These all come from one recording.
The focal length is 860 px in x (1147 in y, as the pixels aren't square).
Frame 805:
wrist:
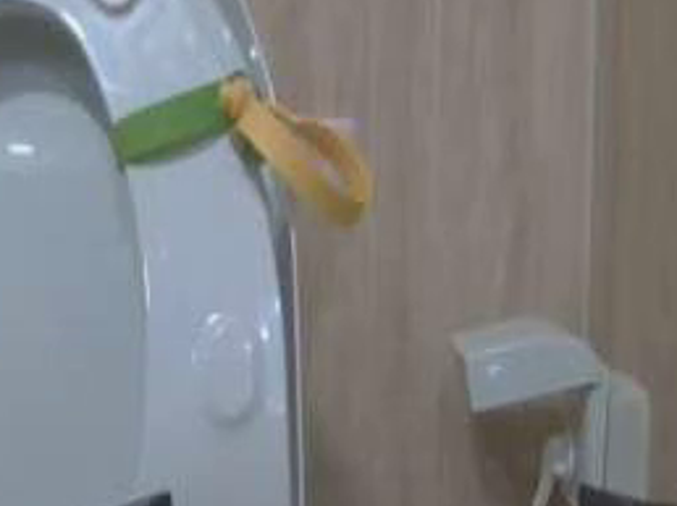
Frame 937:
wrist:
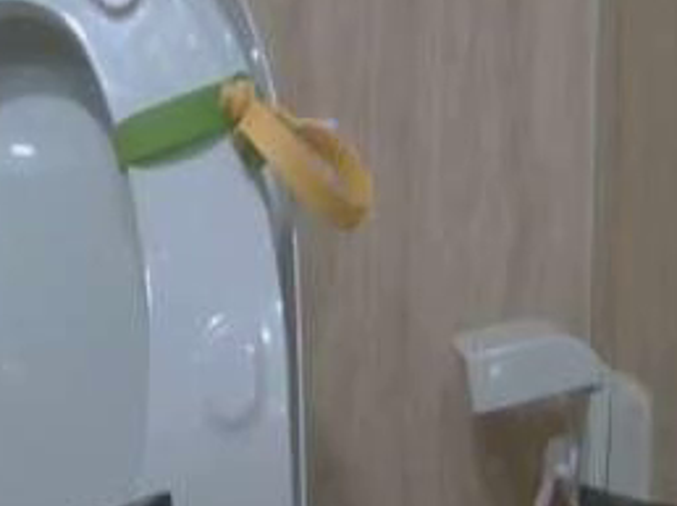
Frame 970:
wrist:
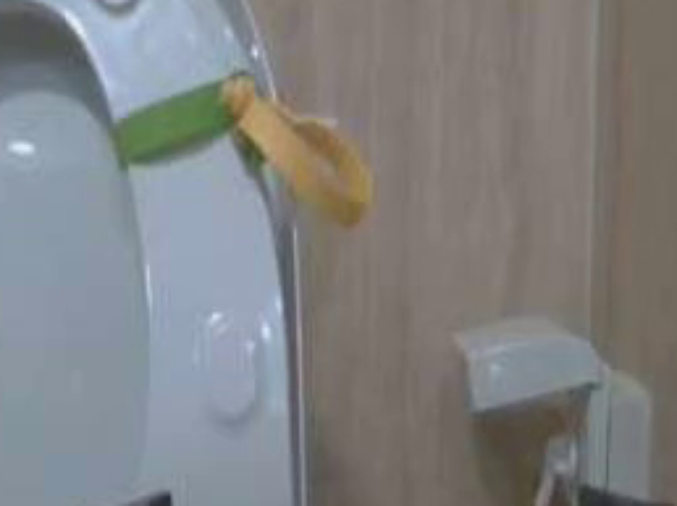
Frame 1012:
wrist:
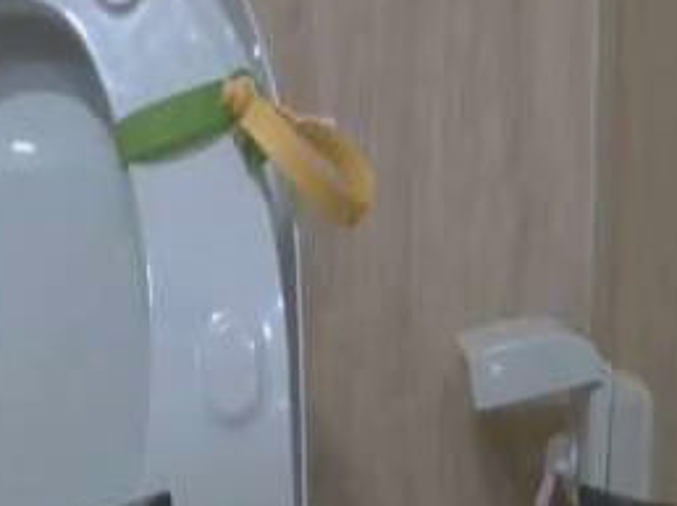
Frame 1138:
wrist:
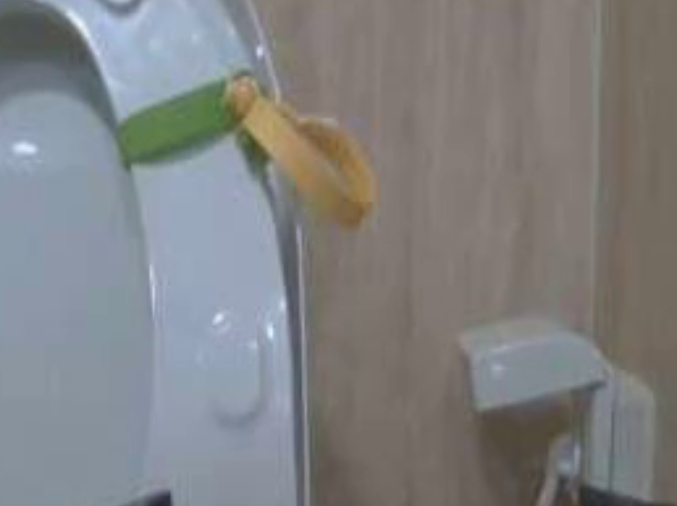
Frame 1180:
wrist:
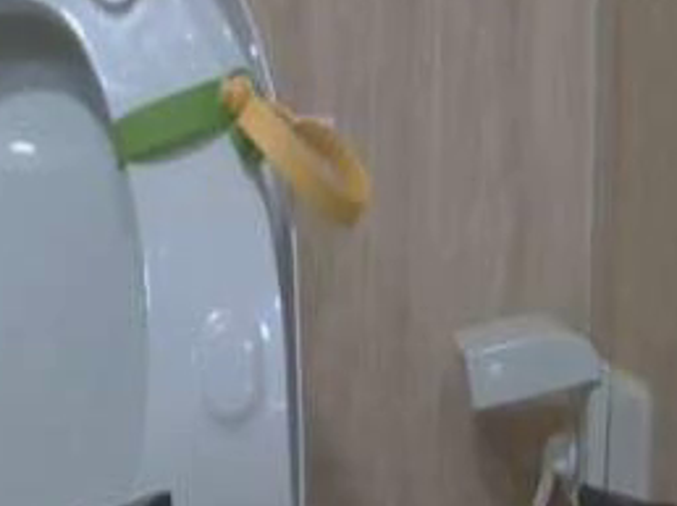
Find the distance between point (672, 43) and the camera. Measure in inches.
28.1 in
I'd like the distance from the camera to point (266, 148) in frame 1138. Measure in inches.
19.4 in
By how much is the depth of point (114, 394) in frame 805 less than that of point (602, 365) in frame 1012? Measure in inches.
5.7 in
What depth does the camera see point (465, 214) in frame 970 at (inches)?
31.9 in
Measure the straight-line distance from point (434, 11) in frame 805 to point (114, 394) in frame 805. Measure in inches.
17.4 in
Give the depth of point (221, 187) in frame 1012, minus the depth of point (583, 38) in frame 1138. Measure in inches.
-12.5 in
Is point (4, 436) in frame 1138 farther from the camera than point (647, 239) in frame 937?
no
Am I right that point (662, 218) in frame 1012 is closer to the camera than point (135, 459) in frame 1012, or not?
no
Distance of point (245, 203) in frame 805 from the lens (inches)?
19.8 in
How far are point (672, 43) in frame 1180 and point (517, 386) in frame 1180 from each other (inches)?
10.2 in
